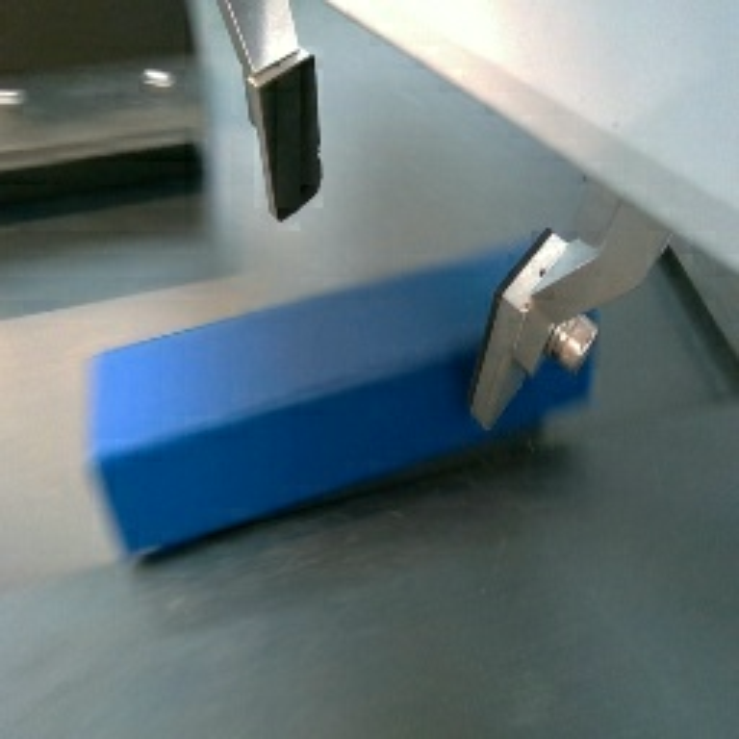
The distance from the camera to the spot at (448, 624) comes out to 9.8 centimeters.
The spot at (521, 593) lies at roughly 10.2 centimeters from the camera.
Relative to the camera, the spot at (344, 241) sits at a depth of 20.9 centimeters.
Measured in 3D, the distance from the spot at (596, 549) to the spot at (457, 324) is 5.7 centimeters.
Along the camera's viewing axis, the spot at (552, 656) is 8.9 centimeters out.
The spot at (342, 471) lies at roughly 13.3 centimeters from the camera.
